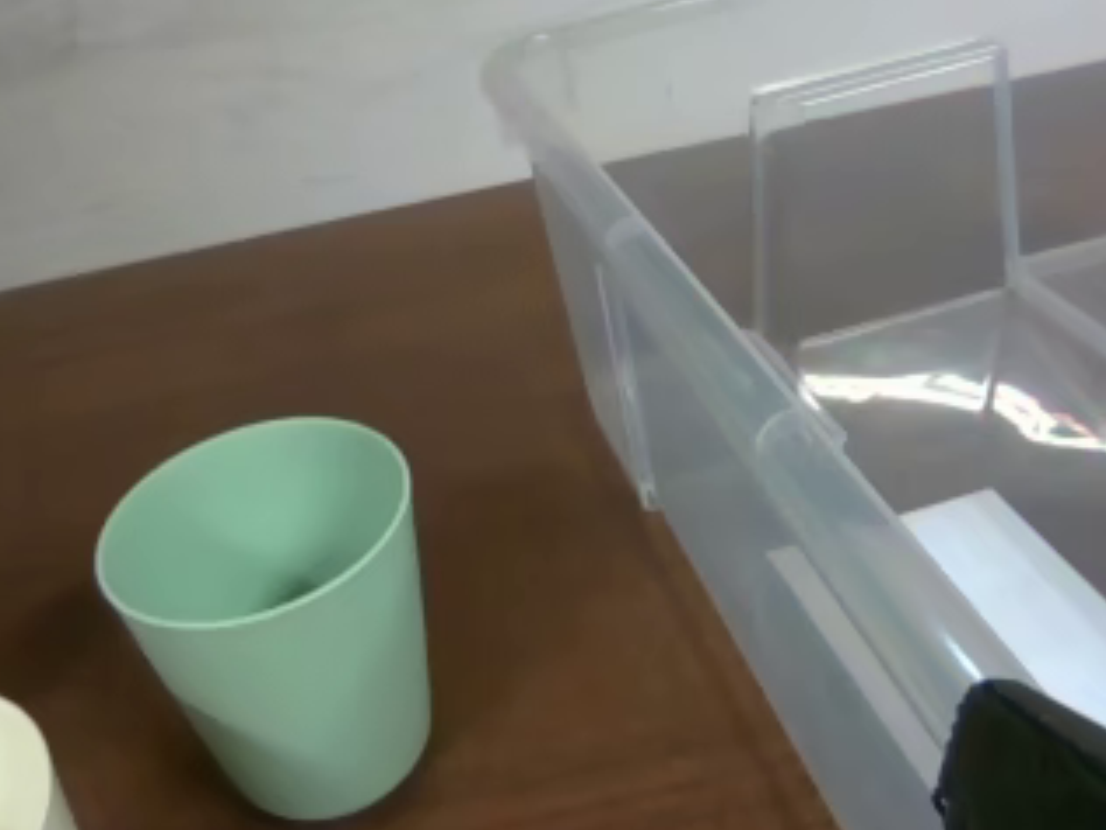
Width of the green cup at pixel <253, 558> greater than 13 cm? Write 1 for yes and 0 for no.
0

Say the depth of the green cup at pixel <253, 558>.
31.9 cm from the camera.

